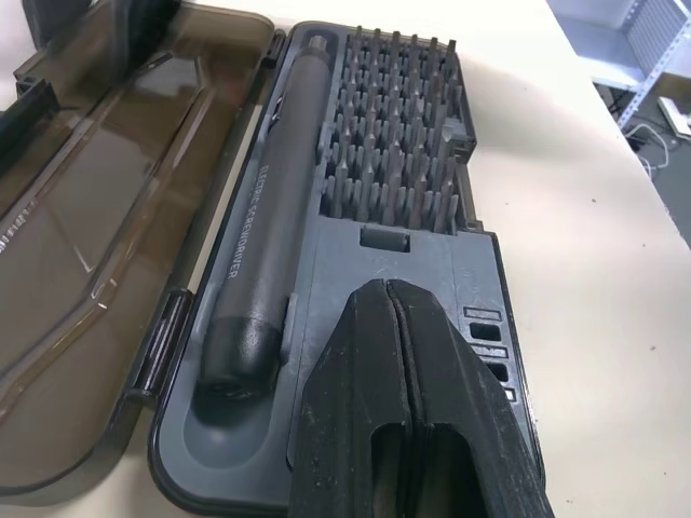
Q1. the depth at the grey driver handle at (265, 260)? I need it in cm.
A1. approximately 10.2 cm

Q2. Estimate depth: the spot at pixel (486, 395). I need it in cm.
A2. approximately 6.2 cm

Q3. Could you work out the distance between the spot at pixel (271, 360) and the spot at pixel (315, 18)? I need it in cm.
A3. approximately 19.9 cm

Q4. What is the distance between the camera and the spot at pixel (132, 135)? I need it in cm.
A4. approximately 14.8 cm

Q5. Range to the spot at pixel (424, 431)? I need it in cm.
A5. approximately 5.6 cm

